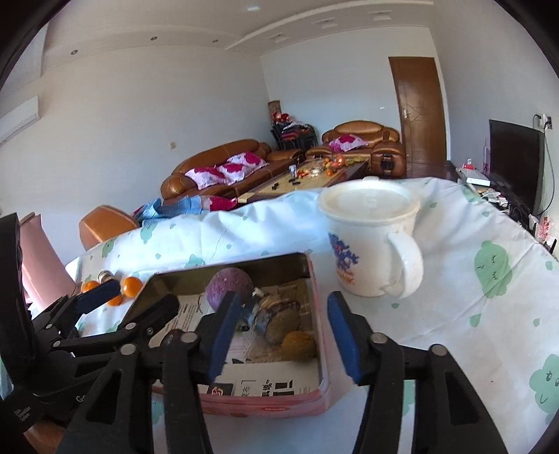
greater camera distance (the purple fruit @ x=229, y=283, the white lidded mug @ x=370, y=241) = the purple fruit
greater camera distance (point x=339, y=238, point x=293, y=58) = point x=293, y=58
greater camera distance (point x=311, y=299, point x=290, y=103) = point x=290, y=103
